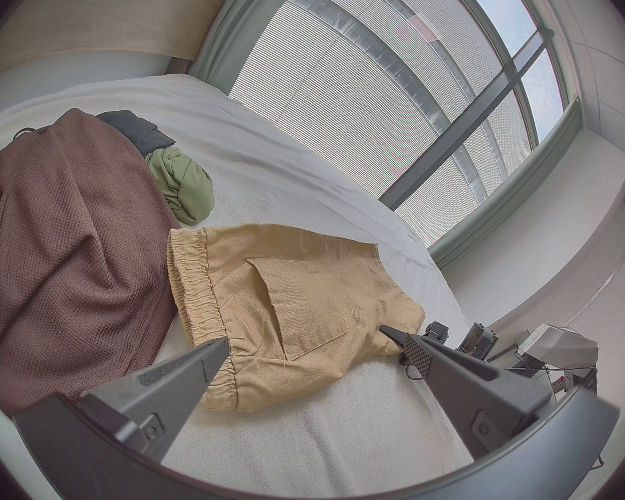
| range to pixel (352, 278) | 37.2 cm. |
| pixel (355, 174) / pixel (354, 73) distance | 68.5 cm. |
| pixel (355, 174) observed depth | 130.9 cm. |
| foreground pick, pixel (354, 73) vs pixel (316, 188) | Pixel (316, 188). |
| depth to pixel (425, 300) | 58.9 cm. |
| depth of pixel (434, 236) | 164.8 cm. |
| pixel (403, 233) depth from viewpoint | 108.2 cm. |
